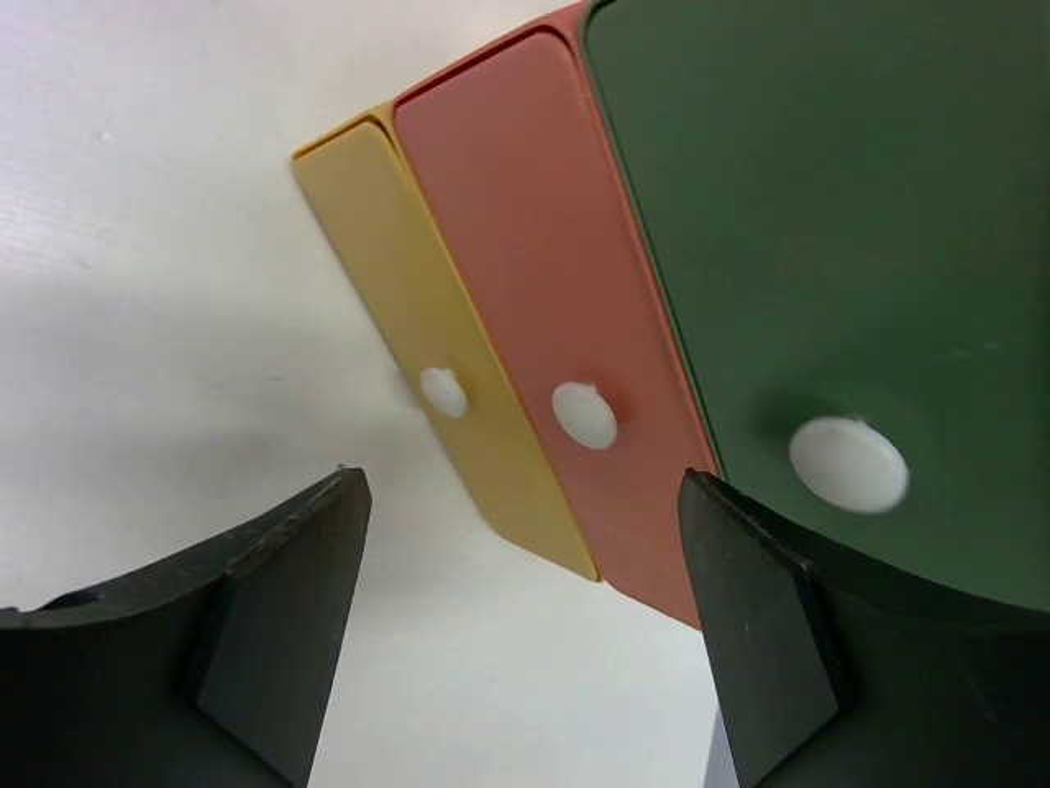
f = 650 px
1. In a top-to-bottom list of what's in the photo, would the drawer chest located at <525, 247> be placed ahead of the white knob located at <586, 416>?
Yes
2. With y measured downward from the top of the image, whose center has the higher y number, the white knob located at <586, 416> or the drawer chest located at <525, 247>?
The white knob
